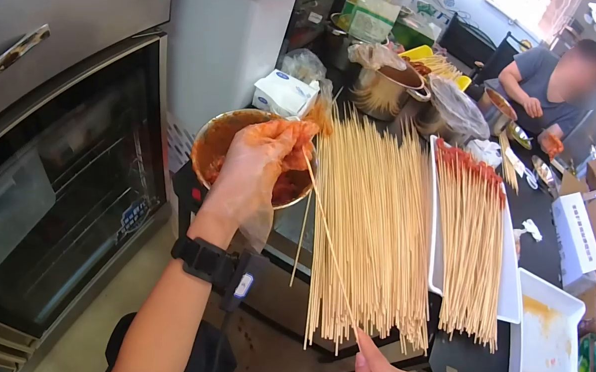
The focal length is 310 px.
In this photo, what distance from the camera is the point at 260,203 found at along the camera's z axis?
0.30 meters

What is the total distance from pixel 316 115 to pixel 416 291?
381 millimetres

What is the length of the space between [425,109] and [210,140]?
0.55 metres

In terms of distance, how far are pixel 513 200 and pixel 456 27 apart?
1819 millimetres

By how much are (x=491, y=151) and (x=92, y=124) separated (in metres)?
0.95

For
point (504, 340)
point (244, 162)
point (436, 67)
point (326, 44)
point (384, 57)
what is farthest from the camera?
point (436, 67)

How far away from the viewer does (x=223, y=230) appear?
0.29 metres

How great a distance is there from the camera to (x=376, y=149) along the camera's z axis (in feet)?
2.02

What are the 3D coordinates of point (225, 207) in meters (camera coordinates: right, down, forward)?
(-0.065, 0.020, 0.273)

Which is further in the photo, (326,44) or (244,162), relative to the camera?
(326,44)

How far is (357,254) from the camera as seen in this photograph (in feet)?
1.50

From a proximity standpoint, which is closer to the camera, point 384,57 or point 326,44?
point 384,57

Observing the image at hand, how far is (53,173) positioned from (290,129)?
1.772 feet

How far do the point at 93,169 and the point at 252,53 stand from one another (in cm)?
57.8

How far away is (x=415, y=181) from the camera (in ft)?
1.92

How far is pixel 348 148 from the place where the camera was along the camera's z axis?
0.59 m

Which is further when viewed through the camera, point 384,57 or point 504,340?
point 384,57

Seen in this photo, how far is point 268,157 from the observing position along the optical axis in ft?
0.98

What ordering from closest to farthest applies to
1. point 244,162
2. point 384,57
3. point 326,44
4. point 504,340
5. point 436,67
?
point 244,162
point 504,340
point 384,57
point 326,44
point 436,67

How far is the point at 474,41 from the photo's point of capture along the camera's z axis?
75.39 inches

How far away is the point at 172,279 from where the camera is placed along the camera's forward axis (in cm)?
25.8

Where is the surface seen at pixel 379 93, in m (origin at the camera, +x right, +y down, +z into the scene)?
(0.191, -0.213, 0.672)

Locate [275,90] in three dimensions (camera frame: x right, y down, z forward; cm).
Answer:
(-4.0, -18.1, 56.1)
